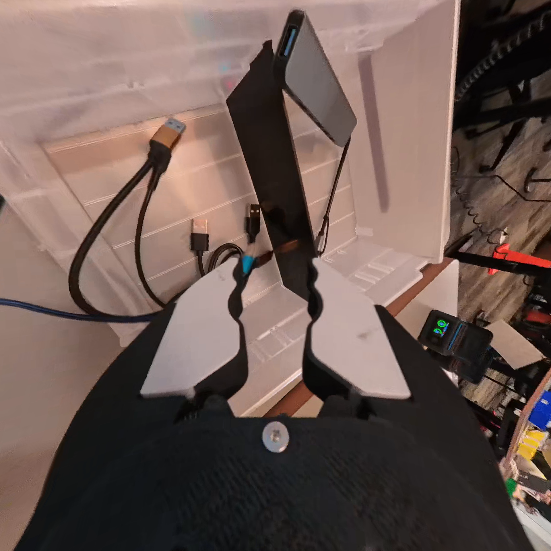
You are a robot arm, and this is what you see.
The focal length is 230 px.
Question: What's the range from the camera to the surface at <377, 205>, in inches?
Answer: It's roughly 10.8 inches from the lens.

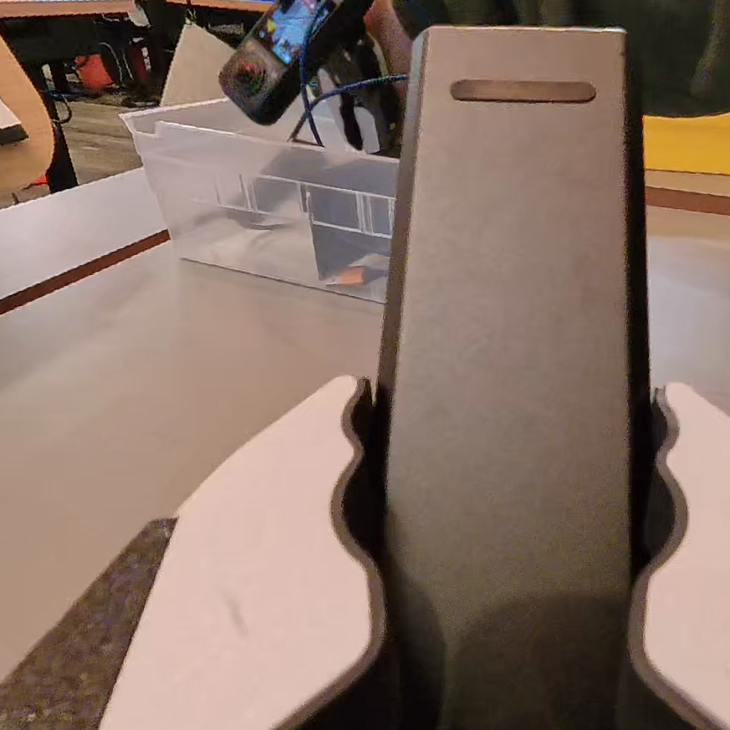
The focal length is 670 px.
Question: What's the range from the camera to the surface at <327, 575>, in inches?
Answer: It's roughly 3.2 inches from the lens.

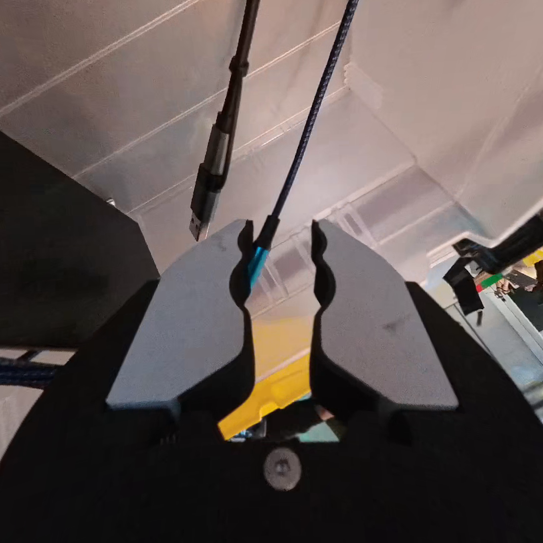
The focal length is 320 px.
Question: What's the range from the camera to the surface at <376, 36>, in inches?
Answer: It's roughly 4.9 inches from the lens.

